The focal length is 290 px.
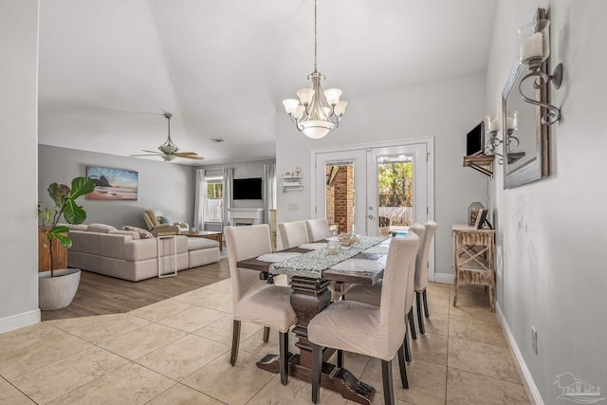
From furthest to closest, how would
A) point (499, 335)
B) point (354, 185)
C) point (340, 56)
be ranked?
point (354, 185), point (340, 56), point (499, 335)

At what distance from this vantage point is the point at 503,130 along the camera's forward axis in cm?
232

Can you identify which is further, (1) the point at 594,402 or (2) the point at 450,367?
(2) the point at 450,367

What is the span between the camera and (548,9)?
4.58 ft

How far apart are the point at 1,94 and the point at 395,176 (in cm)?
444

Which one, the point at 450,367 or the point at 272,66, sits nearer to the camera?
the point at 450,367

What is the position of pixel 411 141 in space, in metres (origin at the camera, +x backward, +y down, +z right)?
(-4.20, -0.88, 1.56)

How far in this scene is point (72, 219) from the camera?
314 cm

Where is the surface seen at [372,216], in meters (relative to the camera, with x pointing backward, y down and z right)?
(-4.47, 0.22, 1.06)

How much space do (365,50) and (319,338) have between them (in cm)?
328

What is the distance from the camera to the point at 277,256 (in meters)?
2.05

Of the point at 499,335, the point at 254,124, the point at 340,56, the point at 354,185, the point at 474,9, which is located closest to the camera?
the point at 499,335

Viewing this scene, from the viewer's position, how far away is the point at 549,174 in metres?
1.36

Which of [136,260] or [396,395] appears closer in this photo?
[396,395]

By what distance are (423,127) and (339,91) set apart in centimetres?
206

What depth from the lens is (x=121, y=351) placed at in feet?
7.19

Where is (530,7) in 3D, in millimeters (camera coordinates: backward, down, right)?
(-1747, -1182, 1374)

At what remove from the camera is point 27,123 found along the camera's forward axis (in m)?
2.68

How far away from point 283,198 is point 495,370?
3918 mm

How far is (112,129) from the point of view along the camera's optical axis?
618cm

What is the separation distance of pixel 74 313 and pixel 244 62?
3.52 meters

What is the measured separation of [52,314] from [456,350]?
12.5 ft

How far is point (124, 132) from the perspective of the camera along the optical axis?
20.8 ft
